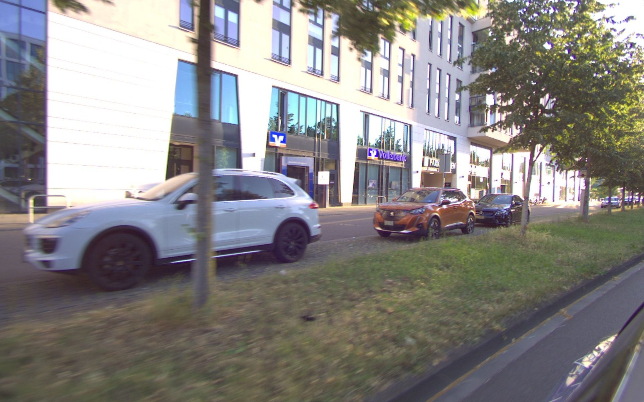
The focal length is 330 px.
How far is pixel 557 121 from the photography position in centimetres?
806

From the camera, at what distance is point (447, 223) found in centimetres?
976

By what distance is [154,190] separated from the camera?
20.2ft

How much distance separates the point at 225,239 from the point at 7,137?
14.8 meters

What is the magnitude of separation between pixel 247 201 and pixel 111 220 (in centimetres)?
206

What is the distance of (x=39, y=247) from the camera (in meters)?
4.19

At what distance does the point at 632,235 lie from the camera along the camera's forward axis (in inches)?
440

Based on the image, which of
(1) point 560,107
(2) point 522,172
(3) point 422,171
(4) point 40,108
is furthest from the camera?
(2) point 522,172

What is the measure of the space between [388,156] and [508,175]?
28.6 m

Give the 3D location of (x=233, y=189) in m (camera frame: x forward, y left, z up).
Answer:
(5.64, 1.43, 0.12)

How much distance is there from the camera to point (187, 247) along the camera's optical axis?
5.02 meters

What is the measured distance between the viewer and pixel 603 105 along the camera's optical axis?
27.7 feet

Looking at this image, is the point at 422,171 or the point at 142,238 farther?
the point at 422,171

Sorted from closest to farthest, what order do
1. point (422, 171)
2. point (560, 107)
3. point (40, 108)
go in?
1. point (560, 107)
2. point (40, 108)
3. point (422, 171)

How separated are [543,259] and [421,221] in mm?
2966

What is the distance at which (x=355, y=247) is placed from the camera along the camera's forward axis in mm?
8020

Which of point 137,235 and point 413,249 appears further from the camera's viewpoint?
point 413,249

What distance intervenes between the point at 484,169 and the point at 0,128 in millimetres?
42746

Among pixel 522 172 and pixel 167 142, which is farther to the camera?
pixel 522 172

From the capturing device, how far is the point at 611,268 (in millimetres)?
6407

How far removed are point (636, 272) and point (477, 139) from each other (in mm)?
34848

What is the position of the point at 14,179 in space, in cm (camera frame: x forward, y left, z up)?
(1193, 1086, 62)

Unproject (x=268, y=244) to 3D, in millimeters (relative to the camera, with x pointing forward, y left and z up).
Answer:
(5984, 887, -824)
